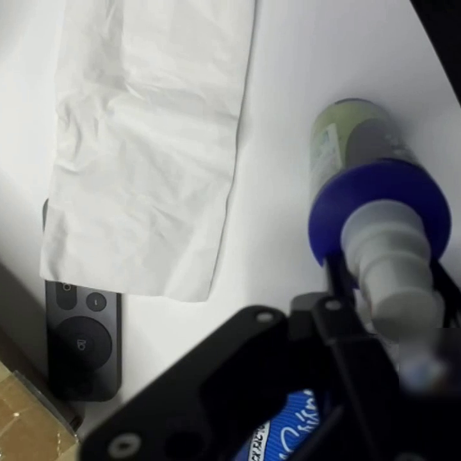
To move the black remote to the centre of the picture, should it be slid right or left?
right
In a per-half count of items, which half's total, left or right, does the black remote not add to?
right
